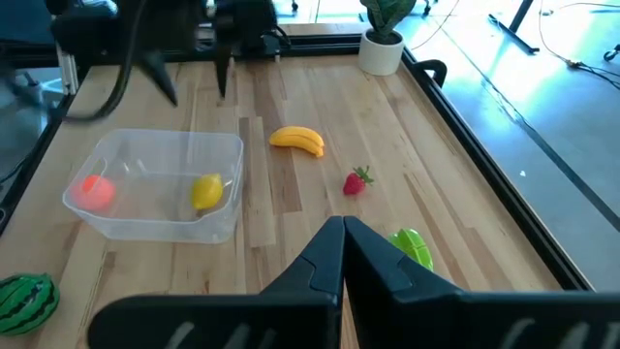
Q1. Need depth of point (323, 280) from the camera. A rough figure will do. Spell it out.
A1. six centimetres

Q2. Give me the depth of point (459, 47). A rough figure will do. Spell it out.
A2. two hundred seventy-seven centimetres

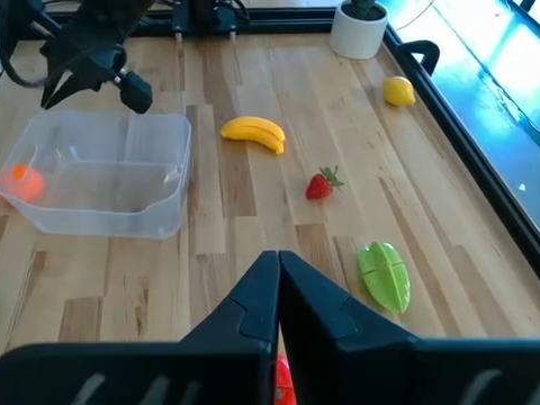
Q3. Need depth of point (291, 167) from the camera. A rough figure will do. Spell it out.
A3. fifty-two centimetres

Q4. Give me the depth of point (155, 297). A rough figure will do. Spell it out.
A4. thirty-nine centimetres

